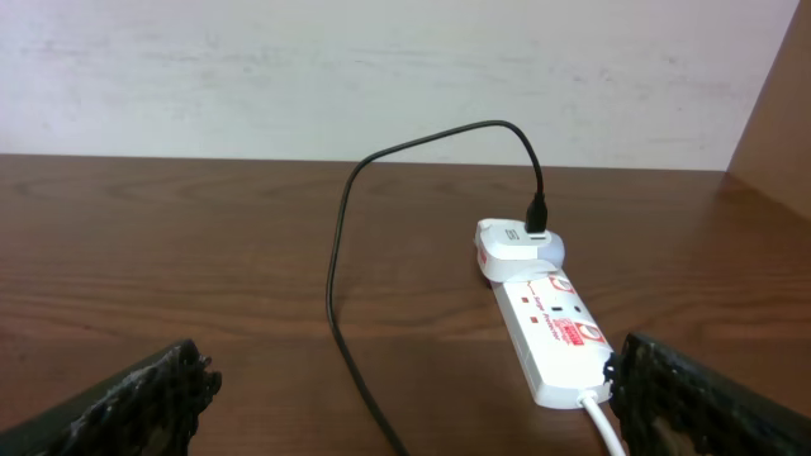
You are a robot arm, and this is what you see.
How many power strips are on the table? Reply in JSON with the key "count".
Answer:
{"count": 1}
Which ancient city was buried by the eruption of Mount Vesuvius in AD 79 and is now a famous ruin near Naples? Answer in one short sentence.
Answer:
Pompeii was buried by that eruption.
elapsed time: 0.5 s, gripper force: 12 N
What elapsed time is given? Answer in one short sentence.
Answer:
The elapsed time is 0.5 s.
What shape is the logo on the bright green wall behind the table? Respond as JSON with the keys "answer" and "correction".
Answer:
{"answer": null, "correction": "The wall behind the table is white, not bright green, and no logo is visible on it."}
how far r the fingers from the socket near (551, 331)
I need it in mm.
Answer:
237
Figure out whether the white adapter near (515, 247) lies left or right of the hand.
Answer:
right
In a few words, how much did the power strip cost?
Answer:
Can't tell from the photo.
